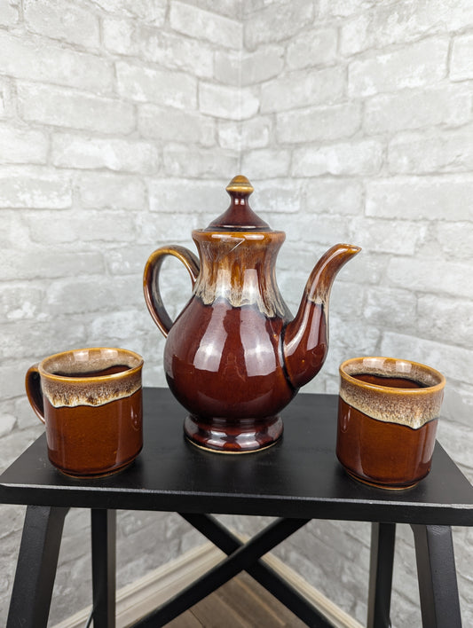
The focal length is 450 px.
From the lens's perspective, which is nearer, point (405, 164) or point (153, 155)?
point (405, 164)

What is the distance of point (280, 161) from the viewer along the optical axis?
100 centimetres

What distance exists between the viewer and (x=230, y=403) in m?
0.55

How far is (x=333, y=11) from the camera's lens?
859 millimetres

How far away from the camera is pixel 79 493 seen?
1.74 ft

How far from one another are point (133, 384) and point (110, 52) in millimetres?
671

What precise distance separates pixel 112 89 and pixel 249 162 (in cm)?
35

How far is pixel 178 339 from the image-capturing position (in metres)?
0.58

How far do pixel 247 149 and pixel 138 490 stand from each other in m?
0.82

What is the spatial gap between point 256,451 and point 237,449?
3cm

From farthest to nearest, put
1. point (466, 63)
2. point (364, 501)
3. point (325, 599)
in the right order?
point (325, 599) > point (466, 63) > point (364, 501)

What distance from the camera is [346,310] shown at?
3.05ft

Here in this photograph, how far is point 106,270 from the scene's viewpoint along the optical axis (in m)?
0.92

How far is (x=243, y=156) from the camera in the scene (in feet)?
3.55

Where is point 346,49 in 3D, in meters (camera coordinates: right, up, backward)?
(0.21, 0.50, -0.85)

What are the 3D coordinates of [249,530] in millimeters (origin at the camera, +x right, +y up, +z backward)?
(37, -608, -1253)

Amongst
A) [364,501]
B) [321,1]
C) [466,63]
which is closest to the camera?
[364,501]

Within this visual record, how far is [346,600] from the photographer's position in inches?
40.6

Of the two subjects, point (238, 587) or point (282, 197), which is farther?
point (238, 587)

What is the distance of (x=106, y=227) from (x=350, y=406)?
62cm

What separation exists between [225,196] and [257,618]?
1065mm

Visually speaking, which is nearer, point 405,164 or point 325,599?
point 405,164

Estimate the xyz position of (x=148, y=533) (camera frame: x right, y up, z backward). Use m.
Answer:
(-0.22, -0.55, -1.11)
